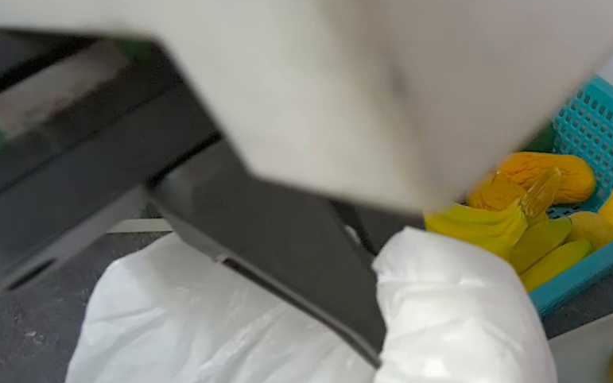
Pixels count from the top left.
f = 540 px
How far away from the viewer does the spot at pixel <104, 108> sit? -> 9.5 cm
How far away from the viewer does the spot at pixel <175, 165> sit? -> 9.6 cm
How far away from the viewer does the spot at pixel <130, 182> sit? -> 9.3 cm
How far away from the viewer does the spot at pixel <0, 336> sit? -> 45.0 cm
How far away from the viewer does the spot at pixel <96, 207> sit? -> 9.3 cm
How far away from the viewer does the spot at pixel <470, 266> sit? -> 9.7 cm
